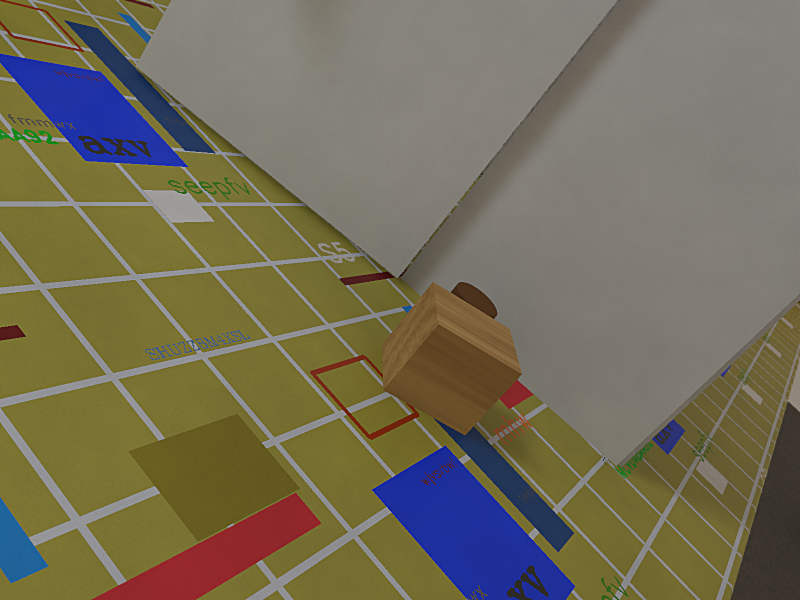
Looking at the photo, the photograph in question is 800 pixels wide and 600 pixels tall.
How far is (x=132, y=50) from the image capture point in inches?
18.81

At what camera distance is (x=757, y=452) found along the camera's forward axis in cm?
62.9

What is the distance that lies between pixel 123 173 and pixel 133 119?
5.9cm

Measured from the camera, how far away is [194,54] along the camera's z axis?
44.5 centimetres

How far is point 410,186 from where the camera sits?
43.6cm

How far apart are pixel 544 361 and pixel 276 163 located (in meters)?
0.182

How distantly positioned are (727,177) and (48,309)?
0.307 meters

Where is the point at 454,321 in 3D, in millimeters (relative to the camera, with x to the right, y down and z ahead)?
(24, 9, 355)

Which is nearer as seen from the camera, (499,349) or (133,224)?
(133,224)

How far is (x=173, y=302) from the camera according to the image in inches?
12.33

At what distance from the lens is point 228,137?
1.490ft

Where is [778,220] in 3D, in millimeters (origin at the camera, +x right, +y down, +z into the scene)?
(181, -38, 393)

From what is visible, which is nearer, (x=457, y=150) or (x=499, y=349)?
(x=499, y=349)

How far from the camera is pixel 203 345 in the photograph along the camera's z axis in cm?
30.4

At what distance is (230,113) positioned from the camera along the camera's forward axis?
0.450 meters

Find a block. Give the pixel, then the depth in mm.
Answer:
[449, 359], 352 mm

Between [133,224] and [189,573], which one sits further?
[133,224]

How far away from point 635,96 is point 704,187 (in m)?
0.056
